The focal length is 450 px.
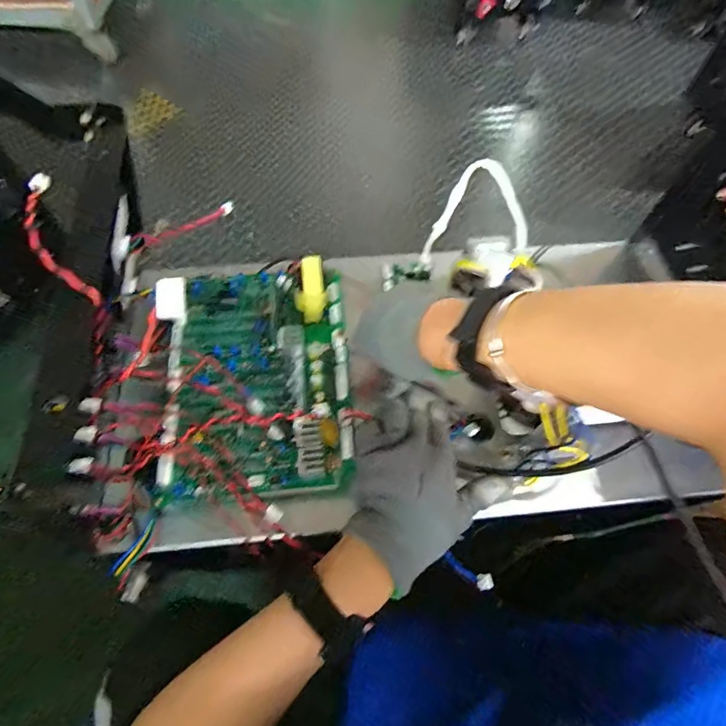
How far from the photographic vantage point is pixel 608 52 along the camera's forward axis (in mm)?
1558

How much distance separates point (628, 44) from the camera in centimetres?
159.1

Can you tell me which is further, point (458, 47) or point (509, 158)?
point (458, 47)

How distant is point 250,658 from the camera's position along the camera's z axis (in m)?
0.282

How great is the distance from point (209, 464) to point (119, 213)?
0.224m

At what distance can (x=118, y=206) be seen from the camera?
1.199 ft

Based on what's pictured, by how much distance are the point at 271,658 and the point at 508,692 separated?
0.276 meters

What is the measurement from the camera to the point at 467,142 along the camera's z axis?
4.239 ft

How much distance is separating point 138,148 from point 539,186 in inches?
45.84

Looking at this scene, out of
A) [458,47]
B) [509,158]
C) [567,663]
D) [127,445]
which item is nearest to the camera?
[127,445]

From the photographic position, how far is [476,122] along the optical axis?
1.333 m

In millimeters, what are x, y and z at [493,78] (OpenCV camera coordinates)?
(433, -941, 1482)

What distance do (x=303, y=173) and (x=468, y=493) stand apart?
1.027 m

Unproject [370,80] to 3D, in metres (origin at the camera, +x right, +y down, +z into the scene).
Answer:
(0.034, -1.272, 2.016)

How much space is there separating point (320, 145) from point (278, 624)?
4.232 feet

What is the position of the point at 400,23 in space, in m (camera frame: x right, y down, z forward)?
(0.155, -1.410, 1.858)

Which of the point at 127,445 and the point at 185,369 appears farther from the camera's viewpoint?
the point at 185,369

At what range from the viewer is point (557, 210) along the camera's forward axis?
4.006 ft

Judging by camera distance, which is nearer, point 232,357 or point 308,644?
point 308,644

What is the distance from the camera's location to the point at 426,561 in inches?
13.10

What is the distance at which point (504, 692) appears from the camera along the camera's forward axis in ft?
1.406

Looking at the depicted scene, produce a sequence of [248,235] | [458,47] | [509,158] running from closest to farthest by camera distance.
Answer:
[248,235] → [509,158] → [458,47]

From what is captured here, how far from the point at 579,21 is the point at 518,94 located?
1.676 ft
